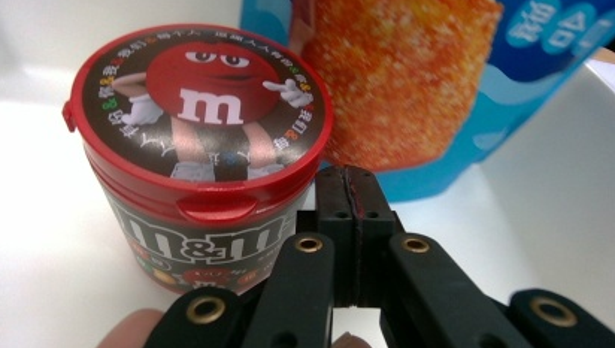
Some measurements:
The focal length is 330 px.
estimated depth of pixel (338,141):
5.4 inches
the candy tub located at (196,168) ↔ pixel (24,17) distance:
5.7 inches
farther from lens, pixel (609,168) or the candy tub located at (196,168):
pixel (609,168)
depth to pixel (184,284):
3.6 inches
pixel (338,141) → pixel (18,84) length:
6.1 inches
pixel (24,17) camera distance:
5.8 inches
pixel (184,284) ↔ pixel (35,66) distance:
5.8 inches
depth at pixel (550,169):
6.5 inches
